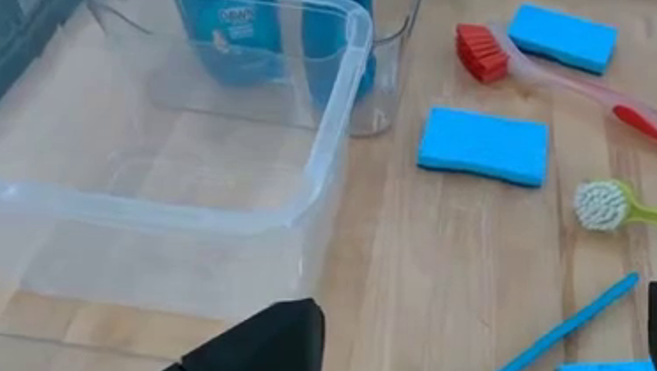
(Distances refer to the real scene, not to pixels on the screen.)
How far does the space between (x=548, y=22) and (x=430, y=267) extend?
31.2 cm

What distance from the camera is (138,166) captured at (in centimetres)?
49.2

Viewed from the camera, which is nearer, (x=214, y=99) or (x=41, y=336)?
(x=41, y=336)

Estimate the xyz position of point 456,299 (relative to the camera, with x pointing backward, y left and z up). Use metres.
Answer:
(-0.389, -0.089, -0.080)

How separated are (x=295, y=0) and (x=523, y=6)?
12.24 inches

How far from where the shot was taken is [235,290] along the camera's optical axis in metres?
0.354

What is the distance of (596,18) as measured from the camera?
592 mm

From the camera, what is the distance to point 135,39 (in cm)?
45.8

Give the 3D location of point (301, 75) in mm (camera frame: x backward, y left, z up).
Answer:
(-447, 19, 83)

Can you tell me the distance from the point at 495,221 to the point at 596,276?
8.5cm

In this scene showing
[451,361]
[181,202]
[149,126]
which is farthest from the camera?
[149,126]

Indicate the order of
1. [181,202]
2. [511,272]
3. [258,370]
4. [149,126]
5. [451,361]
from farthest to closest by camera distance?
[149,126]
[181,202]
[511,272]
[451,361]
[258,370]

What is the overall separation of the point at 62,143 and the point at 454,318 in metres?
0.352

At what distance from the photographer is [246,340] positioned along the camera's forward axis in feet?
0.278

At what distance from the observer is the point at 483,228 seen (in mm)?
426

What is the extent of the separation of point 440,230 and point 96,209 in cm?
24.4

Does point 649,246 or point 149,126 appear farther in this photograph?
point 149,126

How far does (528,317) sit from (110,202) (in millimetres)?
267

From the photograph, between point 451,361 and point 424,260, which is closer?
point 451,361

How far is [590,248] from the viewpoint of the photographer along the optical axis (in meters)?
0.405

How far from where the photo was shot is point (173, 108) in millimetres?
531

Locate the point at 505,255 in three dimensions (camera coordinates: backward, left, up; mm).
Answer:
(-409, -131, -52)

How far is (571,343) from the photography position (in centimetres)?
35.9
